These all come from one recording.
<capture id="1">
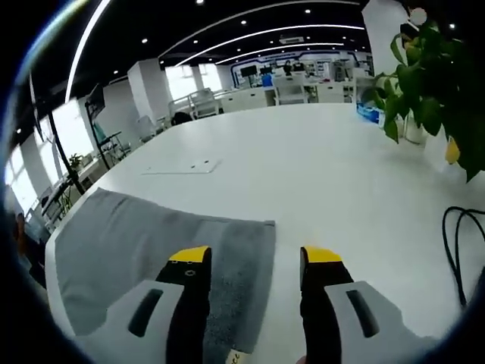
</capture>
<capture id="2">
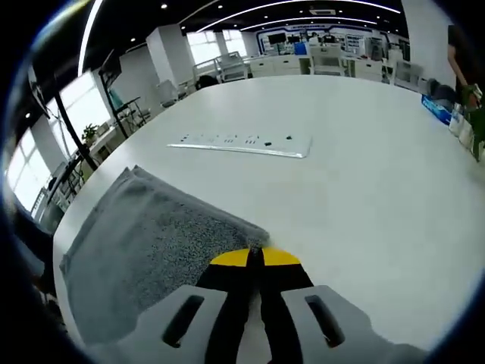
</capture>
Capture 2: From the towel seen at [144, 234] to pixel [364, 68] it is 2.55 m.
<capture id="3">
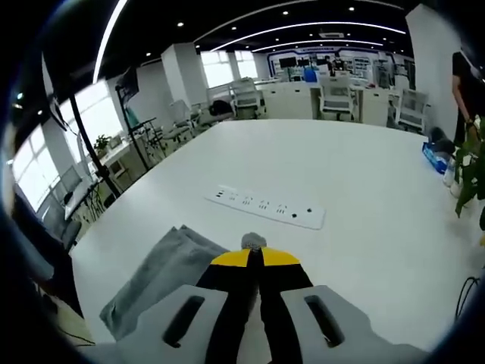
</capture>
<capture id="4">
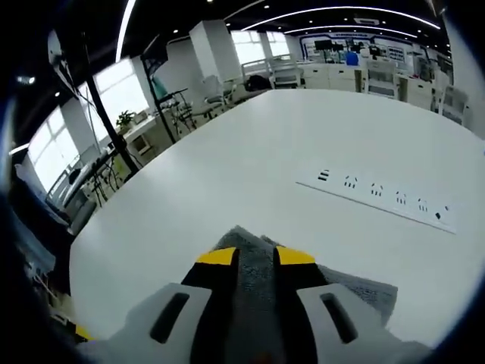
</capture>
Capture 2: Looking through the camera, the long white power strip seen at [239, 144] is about 0.25 m away.
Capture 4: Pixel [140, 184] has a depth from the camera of 0.36 m.
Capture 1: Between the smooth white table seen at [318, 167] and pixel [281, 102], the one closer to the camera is the smooth white table seen at [318, 167].
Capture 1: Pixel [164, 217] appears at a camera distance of 0.22 m.
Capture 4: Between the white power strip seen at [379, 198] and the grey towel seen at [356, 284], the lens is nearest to the grey towel.
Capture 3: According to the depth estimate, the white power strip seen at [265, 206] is 0.35 m from the camera.
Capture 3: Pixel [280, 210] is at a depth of 0.33 m.
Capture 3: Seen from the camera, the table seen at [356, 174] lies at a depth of 0.35 m.
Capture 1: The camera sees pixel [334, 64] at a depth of 2.19 m.
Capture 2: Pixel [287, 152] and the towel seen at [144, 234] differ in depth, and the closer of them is the towel seen at [144, 234].
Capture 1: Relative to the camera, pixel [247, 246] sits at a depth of 0.16 m.
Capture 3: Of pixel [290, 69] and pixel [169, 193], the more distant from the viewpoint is pixel [290, 69].
